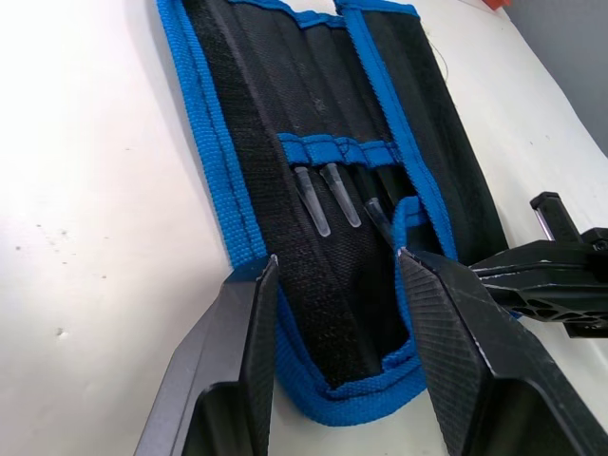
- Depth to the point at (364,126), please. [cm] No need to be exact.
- It's 17 cm away.
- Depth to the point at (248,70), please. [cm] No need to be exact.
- It's 14 cm away.
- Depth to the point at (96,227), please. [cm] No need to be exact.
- It's 10 cm away.
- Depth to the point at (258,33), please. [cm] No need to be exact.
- It's 16 cm away.
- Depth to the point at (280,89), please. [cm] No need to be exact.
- It's 15 cm away.
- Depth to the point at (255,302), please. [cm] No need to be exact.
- It's 7 cm away.
